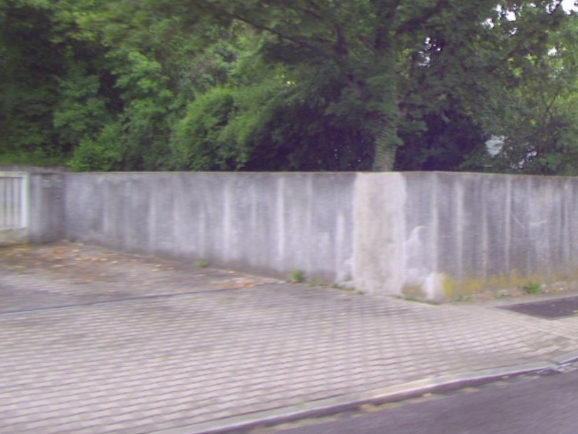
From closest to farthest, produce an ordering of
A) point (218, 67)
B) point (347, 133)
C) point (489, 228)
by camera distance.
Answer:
point (489, 228) < point (347, 133) < point (218, 67)

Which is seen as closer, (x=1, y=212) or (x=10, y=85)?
(x=1, y=212)

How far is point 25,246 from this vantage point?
12.0 metres

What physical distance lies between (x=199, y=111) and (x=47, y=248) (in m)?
9.71

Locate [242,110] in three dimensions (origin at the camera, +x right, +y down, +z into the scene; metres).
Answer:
(-1.26, -2.88, 19.92)

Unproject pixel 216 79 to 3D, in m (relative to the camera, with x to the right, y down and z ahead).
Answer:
(-2.55, -4.79, 25.88)

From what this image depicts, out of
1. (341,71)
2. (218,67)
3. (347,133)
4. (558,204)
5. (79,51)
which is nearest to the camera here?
(558,204)

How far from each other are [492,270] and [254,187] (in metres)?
3.77

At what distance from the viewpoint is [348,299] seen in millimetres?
9144

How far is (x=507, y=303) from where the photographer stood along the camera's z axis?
9.19 metres

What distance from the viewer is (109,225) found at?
12370 millimetres

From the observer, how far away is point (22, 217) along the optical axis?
40.9 ft

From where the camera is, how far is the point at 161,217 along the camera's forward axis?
1176 centimetres

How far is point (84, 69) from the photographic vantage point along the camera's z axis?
105 feet

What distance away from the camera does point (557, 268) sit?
10.5 meters

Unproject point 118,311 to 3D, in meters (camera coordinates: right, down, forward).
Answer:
(-1.85, 1.00, 8.20)

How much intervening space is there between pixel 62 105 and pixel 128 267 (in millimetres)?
18464

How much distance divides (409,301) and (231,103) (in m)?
13.3

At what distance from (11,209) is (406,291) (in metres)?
6.86

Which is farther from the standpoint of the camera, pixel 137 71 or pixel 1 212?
pixel 137 71

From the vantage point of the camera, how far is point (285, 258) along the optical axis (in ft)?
34.5

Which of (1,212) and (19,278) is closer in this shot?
(19,278)

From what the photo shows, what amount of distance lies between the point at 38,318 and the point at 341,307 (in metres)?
3.29
